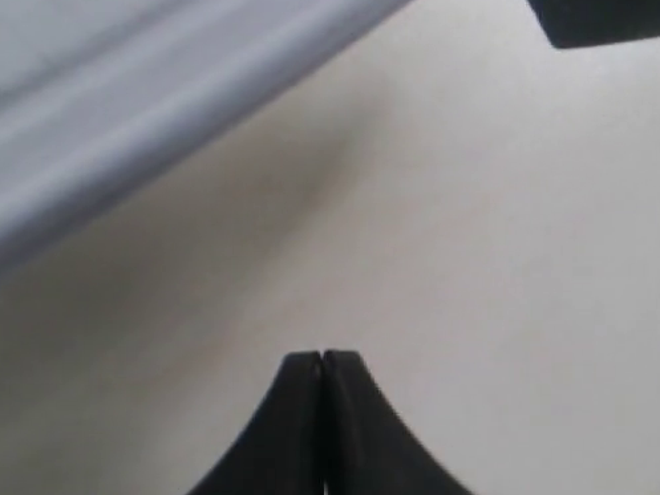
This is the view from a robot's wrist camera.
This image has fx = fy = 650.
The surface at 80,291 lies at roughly 13.4 centimetres from the camera.
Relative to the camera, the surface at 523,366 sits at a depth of 17.5 centimetres.
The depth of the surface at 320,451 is 9.7 centimetres.
